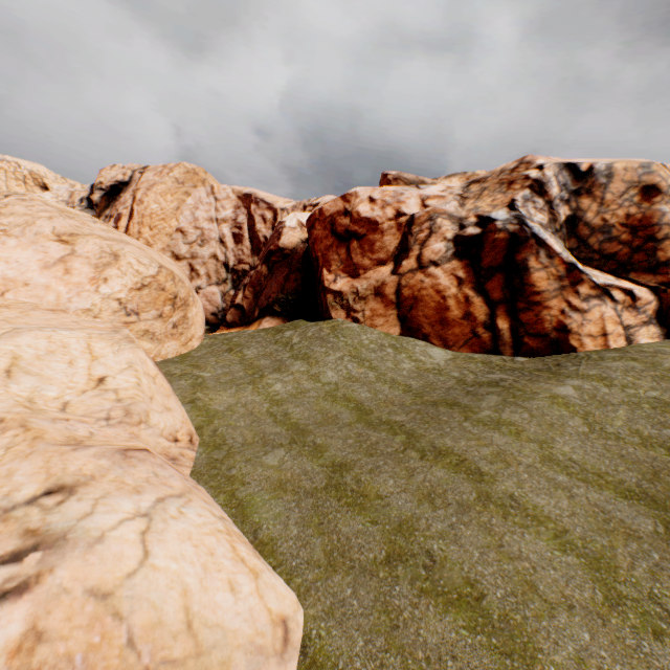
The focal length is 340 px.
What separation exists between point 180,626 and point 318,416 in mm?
9840

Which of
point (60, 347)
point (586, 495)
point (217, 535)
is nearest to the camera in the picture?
point (217, 535)

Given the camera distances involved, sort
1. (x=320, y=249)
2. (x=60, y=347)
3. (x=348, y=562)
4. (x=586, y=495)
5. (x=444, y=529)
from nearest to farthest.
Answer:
(x=348, y=562), (x=444, y=529), (x=586, y=495), (x=60, y=347), (x=320, y=249)

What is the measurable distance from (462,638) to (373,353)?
1607 centimetres

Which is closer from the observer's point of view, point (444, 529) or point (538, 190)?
point (444, 529)

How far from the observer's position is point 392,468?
10.7 meters

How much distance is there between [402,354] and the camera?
21531 mm

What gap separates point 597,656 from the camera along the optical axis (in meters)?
5.65

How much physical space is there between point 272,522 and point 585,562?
24.1ft

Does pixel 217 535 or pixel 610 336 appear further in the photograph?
pixel 610 336

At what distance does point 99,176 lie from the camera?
65.2m

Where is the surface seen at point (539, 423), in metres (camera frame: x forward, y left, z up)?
(12.62, -7.71, -3.33)

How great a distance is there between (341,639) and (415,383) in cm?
1280

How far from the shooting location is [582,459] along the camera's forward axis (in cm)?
1073

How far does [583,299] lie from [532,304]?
8.78ft

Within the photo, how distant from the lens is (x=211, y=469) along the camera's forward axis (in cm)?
1127

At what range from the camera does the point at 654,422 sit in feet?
40.4

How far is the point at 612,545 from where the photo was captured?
7.78 meters

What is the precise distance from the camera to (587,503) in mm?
9023

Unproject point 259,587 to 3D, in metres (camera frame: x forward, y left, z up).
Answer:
(6.45, 1.46, -4.86)

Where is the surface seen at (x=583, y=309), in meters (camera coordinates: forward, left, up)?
(19.70, -14.62, 1.51)

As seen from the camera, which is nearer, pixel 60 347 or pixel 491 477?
pixel 491 477

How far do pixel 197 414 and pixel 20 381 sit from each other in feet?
20.8
